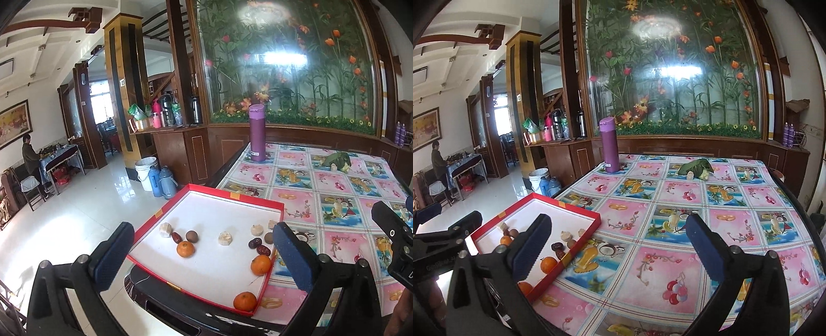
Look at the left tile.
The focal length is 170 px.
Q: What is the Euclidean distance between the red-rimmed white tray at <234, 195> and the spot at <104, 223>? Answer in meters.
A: Close to 1.67 m.
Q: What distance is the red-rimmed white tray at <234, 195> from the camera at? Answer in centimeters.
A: Approximately 40 cm.
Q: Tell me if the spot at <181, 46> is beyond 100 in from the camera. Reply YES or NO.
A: NO
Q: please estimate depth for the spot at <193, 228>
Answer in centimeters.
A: Looks like 33 cm.
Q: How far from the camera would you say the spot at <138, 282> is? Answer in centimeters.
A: About 22 cm from the camera.
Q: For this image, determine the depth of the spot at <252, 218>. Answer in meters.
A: Approximately 0.35 m.
